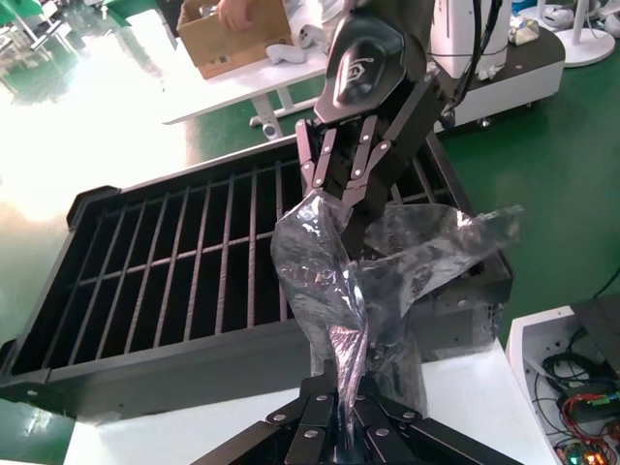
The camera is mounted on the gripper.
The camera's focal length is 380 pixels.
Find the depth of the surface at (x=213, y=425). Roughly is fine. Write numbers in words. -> Forty-nine centimetres.
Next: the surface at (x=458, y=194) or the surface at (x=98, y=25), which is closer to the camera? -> The surface at (x=458, y=194).
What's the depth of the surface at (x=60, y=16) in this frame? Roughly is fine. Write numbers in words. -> Five hundred sixty-two centimetres.
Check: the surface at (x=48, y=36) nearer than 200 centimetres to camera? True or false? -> False.
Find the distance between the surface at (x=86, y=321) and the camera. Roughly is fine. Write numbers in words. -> Forty-nine centimetres.
